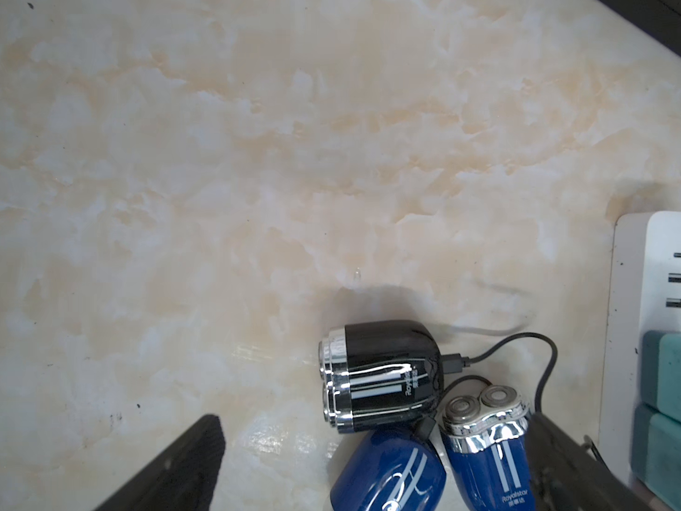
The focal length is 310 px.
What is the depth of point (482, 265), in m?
0.20
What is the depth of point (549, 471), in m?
0.08
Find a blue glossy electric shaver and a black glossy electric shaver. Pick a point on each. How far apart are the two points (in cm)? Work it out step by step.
Blue glossy electric shaver: pixel (490, 448), depth ≈ 17.1 cm
Black glossy electric shaver: pixel (383, 376), depth ≈ 16.9 cm
Difference in the image plane ≈ 6.9 cm
Depth difference = 17.1 - 16.9 = 0.2 cm
Straight-line distance = √(difference in the image plane² + depth difference²) = √(6.9² + 0.2²) = 6.9 cm
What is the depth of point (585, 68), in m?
0.20
